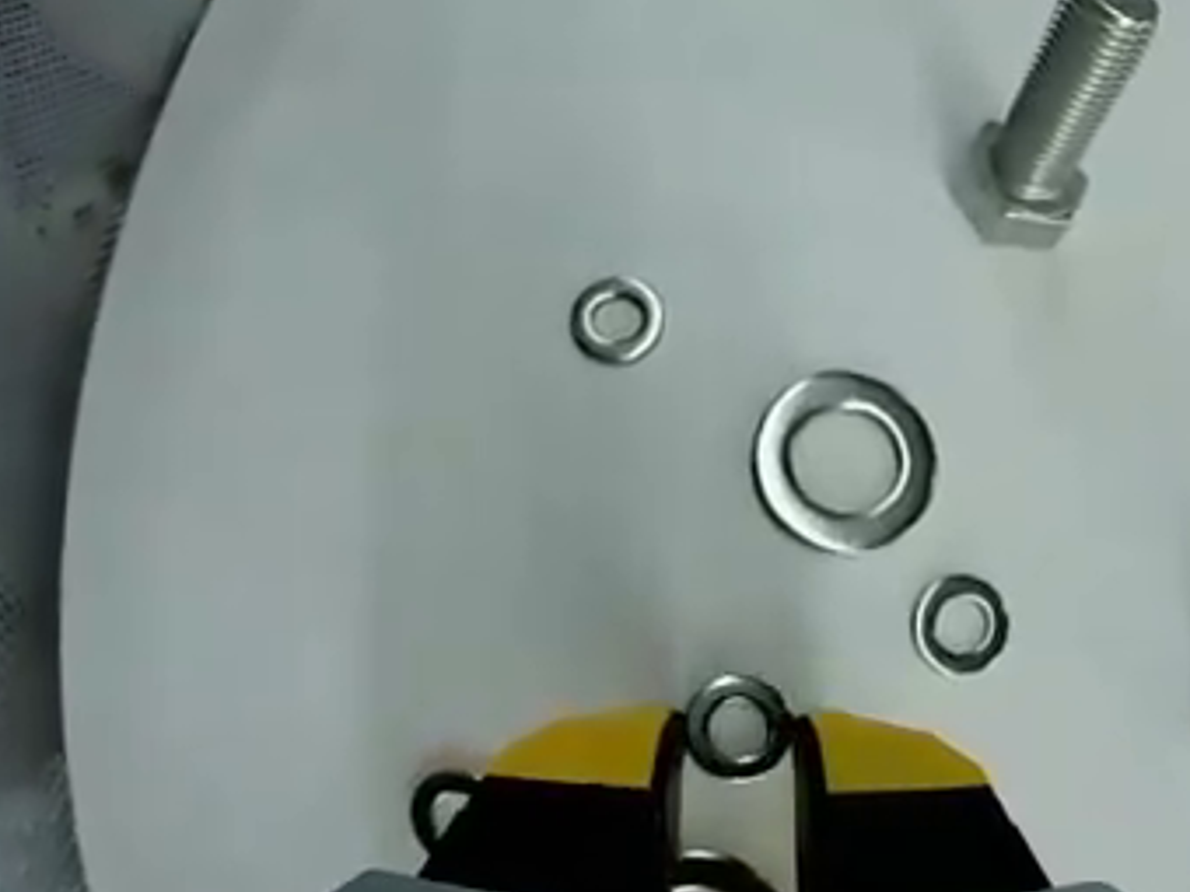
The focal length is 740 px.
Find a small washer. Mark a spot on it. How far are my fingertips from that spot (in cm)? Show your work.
Where the fingertips would meet: pixel (730, 732), depth ≈ 12.5 cm
Small washer: pixel (617, 292), depth ≈ 15.2 cm
Forward = object depth - fingertip depth = 15.2 - 12.5 = 2.7 cm
Right of the fingertips ≈ -2.3 cm
Down from the fingertips ≈ -8.3 cm
Distance = √(forward² + right² + down²) = √(2.7² + (-2.3)² + (-8.3)²) = 9.0 cm
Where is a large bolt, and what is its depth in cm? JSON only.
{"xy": [1020, 187], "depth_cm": 14.7}
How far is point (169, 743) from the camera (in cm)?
11.3
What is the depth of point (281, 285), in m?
0.154
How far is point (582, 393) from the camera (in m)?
0.143
